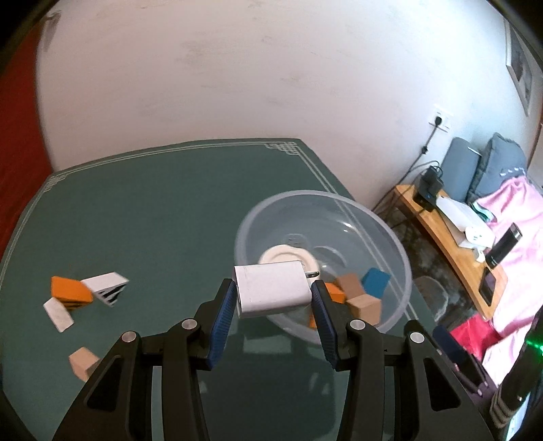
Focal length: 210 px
Tell me the distance from the viewpoint to pixel 284,65. (Unit: cm) Round it. Answer in JSON.
=> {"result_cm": 39}
distance from camera to pixel 428,174 (cm)? Round it. Answer in JSON.
=> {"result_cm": 63}
What's farther from the viewpoint: pixel 377,94 or pixel 120,330? Answer in JSON.
=> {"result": "pixel 377,94"}
Verify: pixel 171,172 has smaller depth from the camera than pixel 303,151. Answer in JSON.
=> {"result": true}
what is distance of pixel 337,72 to the camera
(Unit: cm) Round it. Answer in JSON.
=> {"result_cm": 42}
Q: distance between pixel 120,330 and pixel 377,94 (cm)? Round it. Answer in JSON.
=> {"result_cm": 77}
What's the 3D distance pixel 171,172 to pixel 284,65 (cm)? Round it. Answer in JSON.
=> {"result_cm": 36}
